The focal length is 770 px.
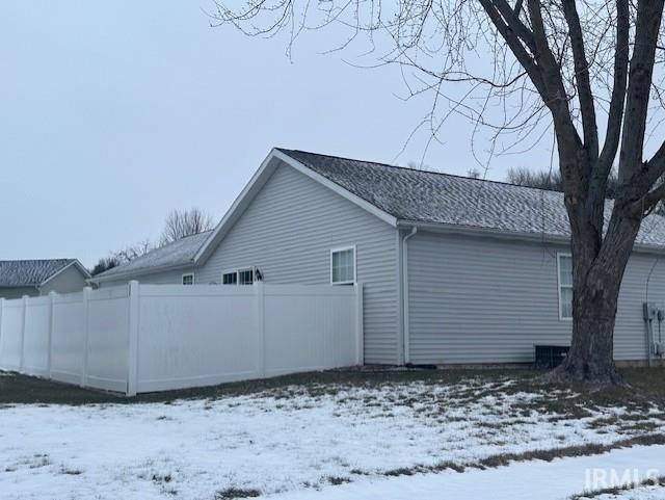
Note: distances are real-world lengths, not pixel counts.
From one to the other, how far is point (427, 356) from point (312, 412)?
6101 mm

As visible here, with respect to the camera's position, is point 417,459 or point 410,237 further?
point 410,237

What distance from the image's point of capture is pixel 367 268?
16531mm

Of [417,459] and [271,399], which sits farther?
[271,399]

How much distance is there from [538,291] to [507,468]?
38.5 ft

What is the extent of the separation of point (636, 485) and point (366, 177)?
13.0 meters

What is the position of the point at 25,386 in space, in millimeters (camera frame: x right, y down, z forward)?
(-6274, 2781, 15742)

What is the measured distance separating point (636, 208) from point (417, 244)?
5235 millimetres

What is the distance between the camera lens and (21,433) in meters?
8.88

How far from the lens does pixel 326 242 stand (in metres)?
17.8

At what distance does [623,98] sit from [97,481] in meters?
9.63

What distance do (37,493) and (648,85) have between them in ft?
33.3

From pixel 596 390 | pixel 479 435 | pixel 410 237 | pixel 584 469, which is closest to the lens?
pixel 584 469

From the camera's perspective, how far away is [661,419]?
383 inches

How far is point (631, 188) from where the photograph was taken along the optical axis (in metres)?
11.6

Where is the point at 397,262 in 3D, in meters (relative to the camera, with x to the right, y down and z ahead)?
(1.32, 0.25, 15.63)

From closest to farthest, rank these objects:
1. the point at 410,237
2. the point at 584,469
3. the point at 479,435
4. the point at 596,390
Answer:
the point at 584,469
the point at 479,435
the point at 596,390
the point at 410,237

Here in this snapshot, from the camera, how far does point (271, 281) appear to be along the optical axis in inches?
780

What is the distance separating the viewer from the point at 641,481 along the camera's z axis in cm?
649

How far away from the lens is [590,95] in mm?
12289

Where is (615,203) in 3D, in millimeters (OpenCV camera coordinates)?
(4347, -718, 11828)

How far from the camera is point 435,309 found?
16.1 metres

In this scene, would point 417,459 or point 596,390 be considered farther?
point 596,390
